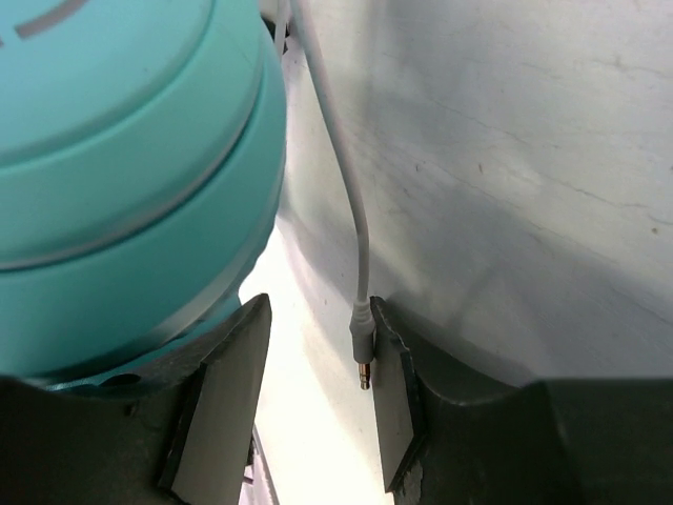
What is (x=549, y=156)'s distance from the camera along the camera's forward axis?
77 mm

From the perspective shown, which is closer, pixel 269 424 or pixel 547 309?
pixel 547 309

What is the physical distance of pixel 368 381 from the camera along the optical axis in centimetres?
15.5

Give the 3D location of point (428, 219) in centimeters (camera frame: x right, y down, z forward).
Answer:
(2.5, -1.1, 11.5)

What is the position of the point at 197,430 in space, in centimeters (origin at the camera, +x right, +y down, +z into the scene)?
(-2.5, 3.1, 7.3)

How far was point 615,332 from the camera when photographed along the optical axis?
0.070 metres

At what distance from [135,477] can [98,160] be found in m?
0.052

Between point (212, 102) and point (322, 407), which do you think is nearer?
point (212, 102)

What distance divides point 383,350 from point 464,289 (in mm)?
27

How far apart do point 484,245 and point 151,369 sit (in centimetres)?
7.7

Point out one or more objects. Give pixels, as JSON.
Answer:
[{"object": "round teal plastic ear cup", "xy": [116, 179]}]

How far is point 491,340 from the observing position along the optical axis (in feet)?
0.324

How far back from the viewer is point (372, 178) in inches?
5.52

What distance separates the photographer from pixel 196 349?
0.092m

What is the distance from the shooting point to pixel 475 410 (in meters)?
0.044

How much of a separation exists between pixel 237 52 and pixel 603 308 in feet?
0.287

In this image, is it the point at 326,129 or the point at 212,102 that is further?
the point at 326,129

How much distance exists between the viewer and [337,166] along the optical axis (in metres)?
0.164
